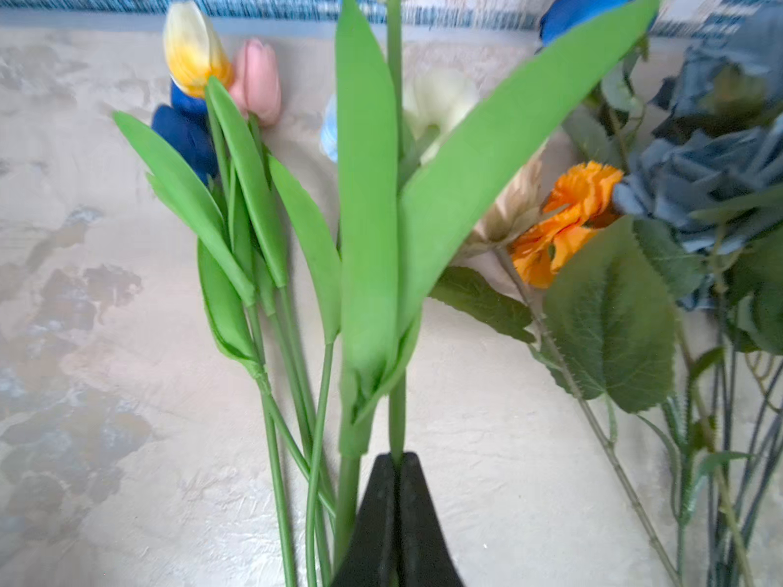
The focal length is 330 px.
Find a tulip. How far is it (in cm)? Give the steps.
Location: (255, 88)
Endpoints: (233, 82), (279, 82)
Size in the image = 279 − 233 = 46 px
Real size ≈ 2.7 cm
Depth = focal length × real size / size in the image = 330 × 2.7 / 46 = 19.4 cm
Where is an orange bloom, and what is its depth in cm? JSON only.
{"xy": [542, 249], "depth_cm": 19.3}
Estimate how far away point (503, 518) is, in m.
0.189
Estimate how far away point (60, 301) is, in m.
0.207
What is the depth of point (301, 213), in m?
0.193
